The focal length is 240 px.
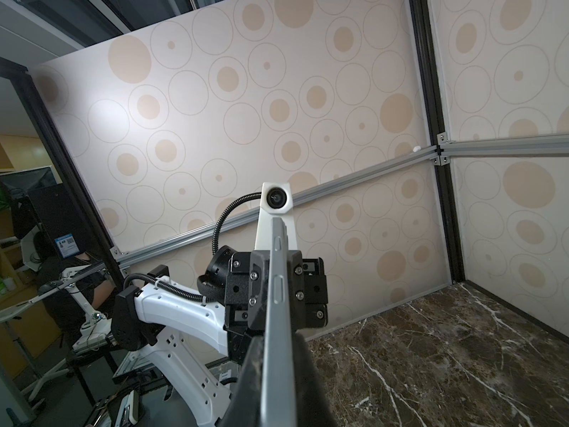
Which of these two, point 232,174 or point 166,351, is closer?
point 166,351

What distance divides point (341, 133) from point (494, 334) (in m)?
0.622

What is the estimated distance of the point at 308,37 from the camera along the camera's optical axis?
0.646m

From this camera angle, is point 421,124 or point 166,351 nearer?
point 166,351

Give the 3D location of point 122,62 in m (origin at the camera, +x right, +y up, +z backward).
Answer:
(-0.417, 0.363, -0.600)

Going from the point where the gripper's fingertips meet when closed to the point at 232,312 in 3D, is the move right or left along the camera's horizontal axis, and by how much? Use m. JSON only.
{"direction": "left", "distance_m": 0.048}

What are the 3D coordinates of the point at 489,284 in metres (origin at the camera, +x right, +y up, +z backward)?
(0.622, -0.200, -0.739)

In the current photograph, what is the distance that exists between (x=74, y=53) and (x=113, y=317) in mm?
627

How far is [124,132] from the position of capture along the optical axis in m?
0.633

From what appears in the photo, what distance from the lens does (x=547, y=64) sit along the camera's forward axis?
45.1cm

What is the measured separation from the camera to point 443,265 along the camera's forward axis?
2.788ft

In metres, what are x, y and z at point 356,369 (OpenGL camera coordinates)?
(0.188, -0.380, -0.630)

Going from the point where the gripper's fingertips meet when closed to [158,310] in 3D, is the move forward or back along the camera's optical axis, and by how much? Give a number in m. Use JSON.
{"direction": "forward", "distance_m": 0.271}

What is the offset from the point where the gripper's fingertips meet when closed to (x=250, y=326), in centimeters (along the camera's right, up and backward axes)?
(-2.7, -4.3, -11.4)

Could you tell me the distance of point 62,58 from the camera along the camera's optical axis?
1.908 feet

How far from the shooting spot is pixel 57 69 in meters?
0.585

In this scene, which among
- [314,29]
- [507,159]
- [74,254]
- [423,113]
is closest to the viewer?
[507,159]

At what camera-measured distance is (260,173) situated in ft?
2.303

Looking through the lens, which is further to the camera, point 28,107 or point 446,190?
point 446,190

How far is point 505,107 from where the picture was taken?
544 millimetres

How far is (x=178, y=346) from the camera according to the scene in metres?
0.441

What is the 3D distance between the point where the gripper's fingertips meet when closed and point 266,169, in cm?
63.3

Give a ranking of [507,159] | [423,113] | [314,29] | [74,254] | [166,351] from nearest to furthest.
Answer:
1. [166,351]
2. [507,159]
3. [314,29]
4. [423,113]
5. [74,254]

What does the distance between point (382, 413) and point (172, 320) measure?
0.484 metres

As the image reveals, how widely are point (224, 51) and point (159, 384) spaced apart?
3.198 ft

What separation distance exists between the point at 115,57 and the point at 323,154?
599 mm

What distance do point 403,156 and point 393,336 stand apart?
497mm
